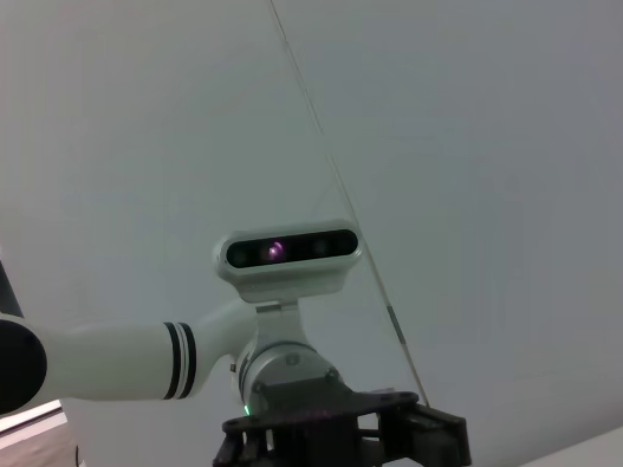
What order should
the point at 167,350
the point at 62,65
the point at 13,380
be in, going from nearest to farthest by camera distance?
the point at 13,380 < the point at 167,350 < the point at 62,65

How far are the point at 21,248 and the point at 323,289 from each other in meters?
0.424

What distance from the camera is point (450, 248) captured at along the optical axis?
0.788m

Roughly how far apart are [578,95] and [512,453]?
0.397 m

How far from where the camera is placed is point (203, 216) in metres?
0.771

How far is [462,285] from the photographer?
0.789 m

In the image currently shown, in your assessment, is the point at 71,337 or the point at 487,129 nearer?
the point at 71,337

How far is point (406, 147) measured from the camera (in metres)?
0.781

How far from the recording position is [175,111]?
767mm

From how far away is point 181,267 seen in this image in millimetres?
772

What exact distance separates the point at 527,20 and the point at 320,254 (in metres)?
0.464

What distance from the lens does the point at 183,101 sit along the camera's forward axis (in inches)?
30.21

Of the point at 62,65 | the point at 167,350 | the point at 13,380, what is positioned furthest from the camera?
the point at 62,65

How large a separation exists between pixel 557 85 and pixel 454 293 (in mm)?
249

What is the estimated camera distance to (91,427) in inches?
30.51

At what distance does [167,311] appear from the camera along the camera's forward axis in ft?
2.536

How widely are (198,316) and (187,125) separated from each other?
206 mm

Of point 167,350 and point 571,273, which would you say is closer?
point 167,350

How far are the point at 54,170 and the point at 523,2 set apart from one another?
20.82 inches

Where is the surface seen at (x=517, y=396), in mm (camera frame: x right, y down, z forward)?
(227, 180, 796)

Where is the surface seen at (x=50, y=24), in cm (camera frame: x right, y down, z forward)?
(-27.5, -22.0, 76.0)

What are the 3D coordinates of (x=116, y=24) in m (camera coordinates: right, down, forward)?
(-0.206, -0.221, 0.763)

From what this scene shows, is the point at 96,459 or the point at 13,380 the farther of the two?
the point at 96,459
